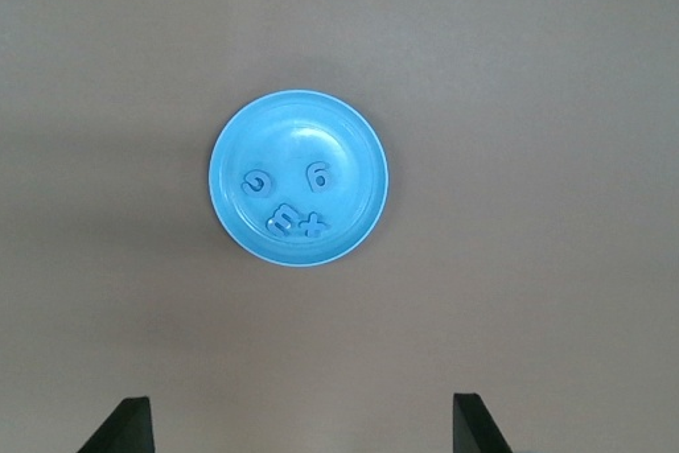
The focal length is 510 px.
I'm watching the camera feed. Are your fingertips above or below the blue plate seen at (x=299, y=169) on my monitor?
Below
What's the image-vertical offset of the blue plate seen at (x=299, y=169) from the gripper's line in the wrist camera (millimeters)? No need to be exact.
65 mm up
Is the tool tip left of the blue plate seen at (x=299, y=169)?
No
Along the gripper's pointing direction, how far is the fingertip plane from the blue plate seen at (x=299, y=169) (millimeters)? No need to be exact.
428 mm
